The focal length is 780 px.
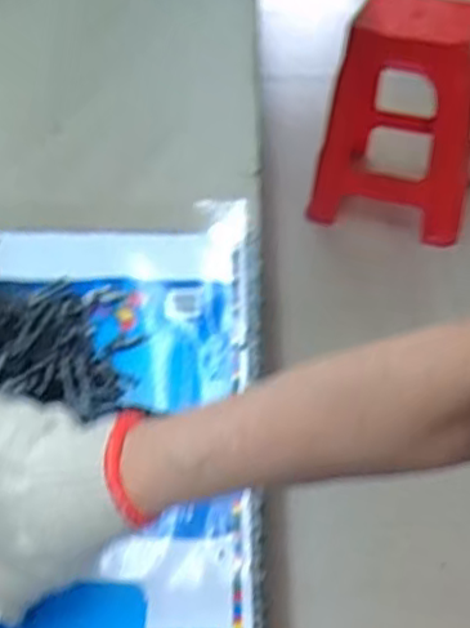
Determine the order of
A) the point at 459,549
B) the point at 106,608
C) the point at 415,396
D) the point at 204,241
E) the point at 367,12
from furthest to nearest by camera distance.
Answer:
the point at 367,12
the point at 459,549
the point at 204,241
the point at 106,608
the point at 415,396

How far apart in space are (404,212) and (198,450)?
163.2cm

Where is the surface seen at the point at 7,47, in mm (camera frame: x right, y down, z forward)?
(-293, -340, 1072)

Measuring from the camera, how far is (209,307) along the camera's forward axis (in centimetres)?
63.0

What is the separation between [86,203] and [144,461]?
31.29 inches

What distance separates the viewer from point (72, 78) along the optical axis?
107.1 cm

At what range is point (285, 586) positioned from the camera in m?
1.144

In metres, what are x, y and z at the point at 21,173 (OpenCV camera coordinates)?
(-0.289, -0.186, 1.103)

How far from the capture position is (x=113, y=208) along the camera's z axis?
3.639 feet

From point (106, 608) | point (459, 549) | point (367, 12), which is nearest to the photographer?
point (106, 608)

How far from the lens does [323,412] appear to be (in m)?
0.362

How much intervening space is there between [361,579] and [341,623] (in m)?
0.079

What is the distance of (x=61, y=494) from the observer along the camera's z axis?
0.362m

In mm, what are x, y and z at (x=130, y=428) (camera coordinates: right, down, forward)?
(-52, 58, 387)

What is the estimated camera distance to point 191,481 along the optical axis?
0.364m

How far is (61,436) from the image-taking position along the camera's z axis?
390 millimetres

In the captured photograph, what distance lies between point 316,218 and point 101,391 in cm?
150.6

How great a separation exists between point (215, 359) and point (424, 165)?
174.8 centimetres

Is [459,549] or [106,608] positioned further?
[459,549]

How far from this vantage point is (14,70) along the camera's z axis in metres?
1.075

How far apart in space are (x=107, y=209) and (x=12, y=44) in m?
0.235

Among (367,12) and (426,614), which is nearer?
(426,614)

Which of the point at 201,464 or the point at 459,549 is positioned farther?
the point at 459,549
